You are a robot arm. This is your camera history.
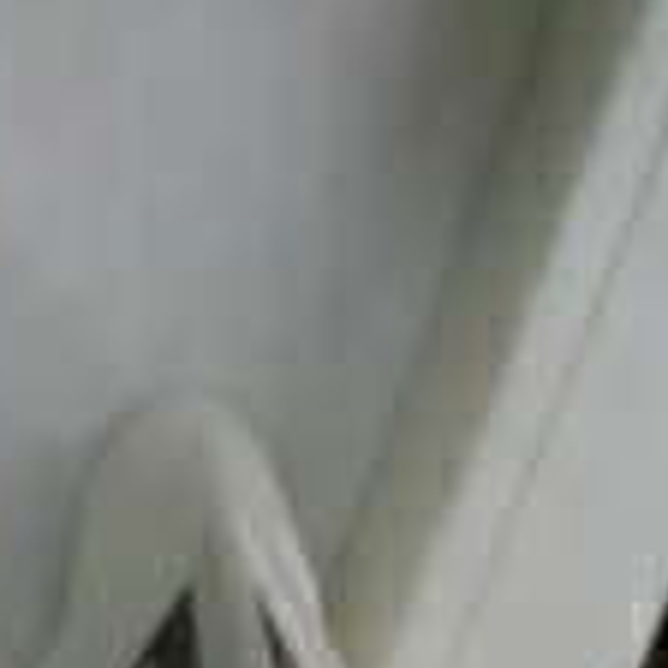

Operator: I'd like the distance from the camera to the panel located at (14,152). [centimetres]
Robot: around 12.7 cm
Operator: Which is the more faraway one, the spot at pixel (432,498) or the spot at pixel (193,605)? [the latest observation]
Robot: the spot at pixel (432,498)
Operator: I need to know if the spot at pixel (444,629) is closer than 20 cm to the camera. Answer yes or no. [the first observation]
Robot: yes
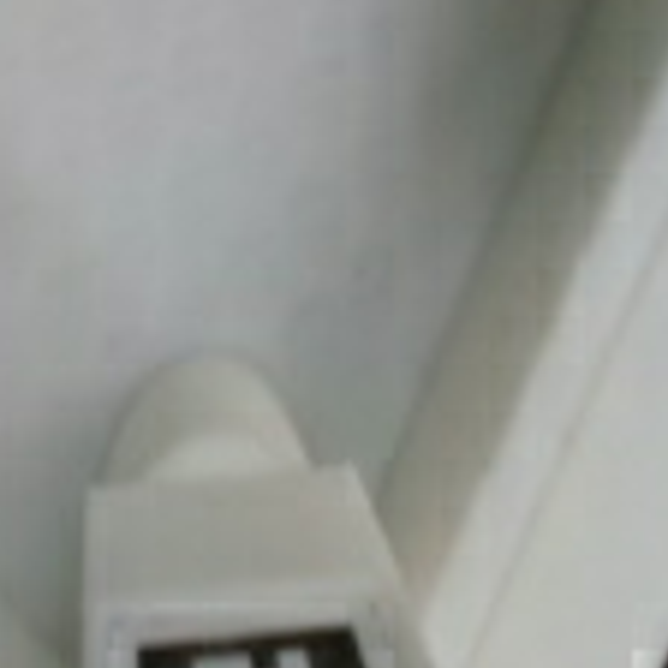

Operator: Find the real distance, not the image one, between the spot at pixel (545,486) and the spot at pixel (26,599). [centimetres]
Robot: around 7.1 cm
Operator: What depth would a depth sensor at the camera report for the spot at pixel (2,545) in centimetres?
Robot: around 12.9 cm
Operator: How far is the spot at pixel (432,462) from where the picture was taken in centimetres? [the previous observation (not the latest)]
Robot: around 12.5 cm
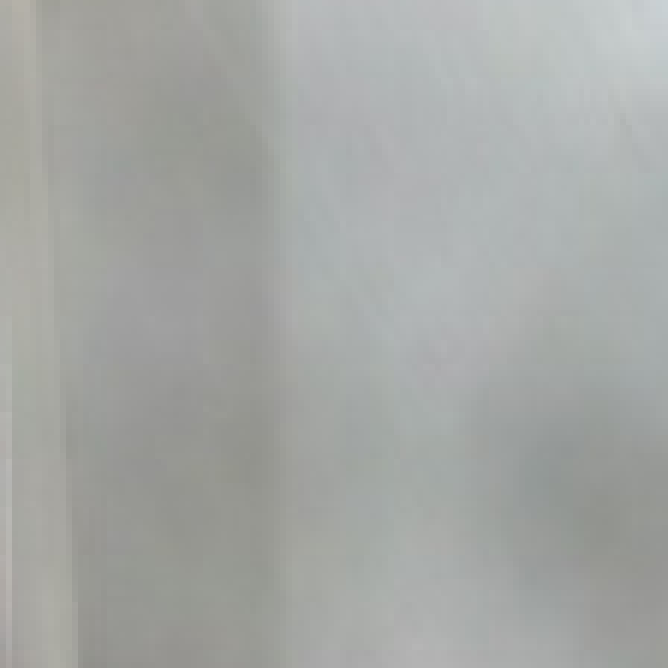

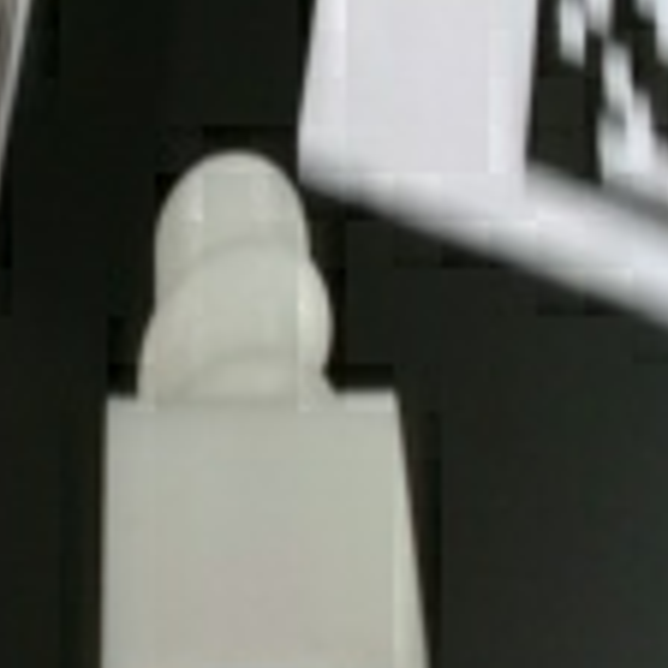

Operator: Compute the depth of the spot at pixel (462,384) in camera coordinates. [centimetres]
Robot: around 22.1 cm
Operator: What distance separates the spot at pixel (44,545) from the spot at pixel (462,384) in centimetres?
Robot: around 9.6 cm
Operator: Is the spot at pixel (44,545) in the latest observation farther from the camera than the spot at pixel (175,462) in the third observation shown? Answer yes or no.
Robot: yes
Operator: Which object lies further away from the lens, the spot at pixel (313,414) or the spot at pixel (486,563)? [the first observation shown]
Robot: the spot at pixel (313,414)
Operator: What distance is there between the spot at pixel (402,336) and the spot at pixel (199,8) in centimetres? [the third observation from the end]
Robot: around 3.9 cm
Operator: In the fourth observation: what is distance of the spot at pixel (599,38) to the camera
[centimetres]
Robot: around 24.6 cm
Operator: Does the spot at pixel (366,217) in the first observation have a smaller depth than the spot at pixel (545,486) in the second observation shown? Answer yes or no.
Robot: no
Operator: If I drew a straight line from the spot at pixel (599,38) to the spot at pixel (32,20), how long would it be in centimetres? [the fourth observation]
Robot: around 13.8 cm
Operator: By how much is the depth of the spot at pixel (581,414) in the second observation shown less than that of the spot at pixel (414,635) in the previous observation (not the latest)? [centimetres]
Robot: 2.6 cm
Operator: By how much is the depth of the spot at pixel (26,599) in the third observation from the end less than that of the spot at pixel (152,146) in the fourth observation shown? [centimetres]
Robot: 8.7 cm
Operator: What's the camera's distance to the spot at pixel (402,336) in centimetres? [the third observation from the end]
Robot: around 13.8 cm
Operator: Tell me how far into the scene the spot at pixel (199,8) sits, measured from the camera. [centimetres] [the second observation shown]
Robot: around 12.7 cm
